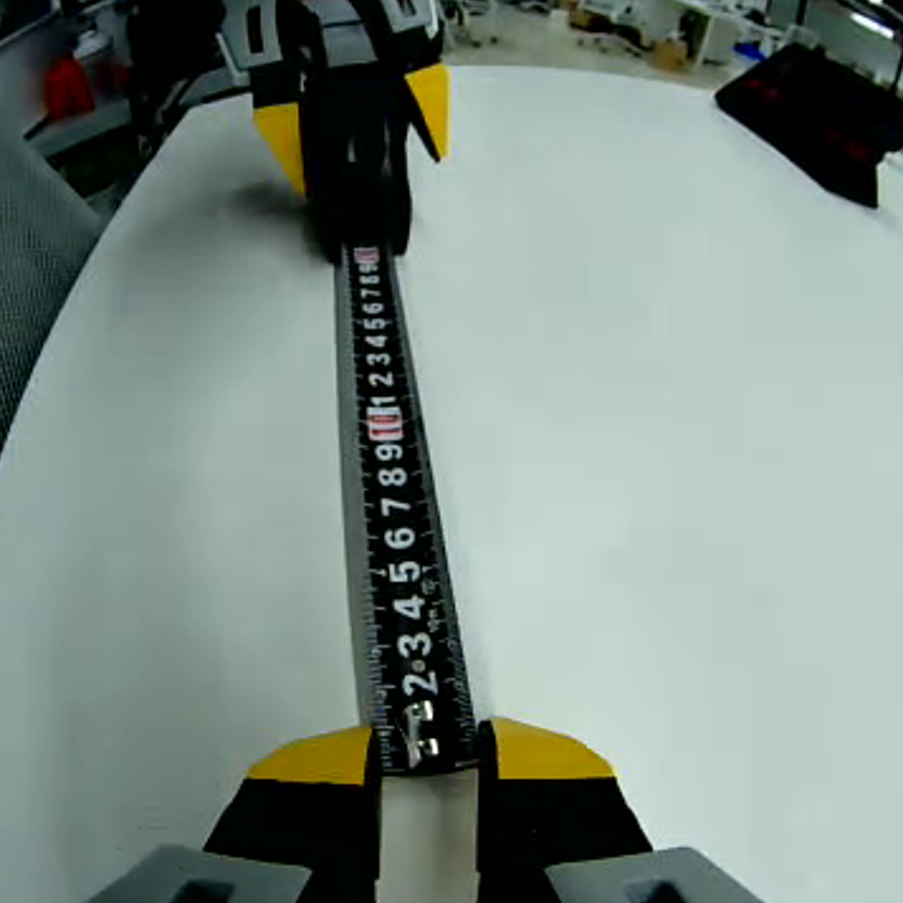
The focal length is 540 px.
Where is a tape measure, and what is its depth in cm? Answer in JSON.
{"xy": [421, 714], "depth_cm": 11.7}
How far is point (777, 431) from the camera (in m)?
0.172
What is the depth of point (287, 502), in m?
0.162
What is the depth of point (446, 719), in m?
0.116
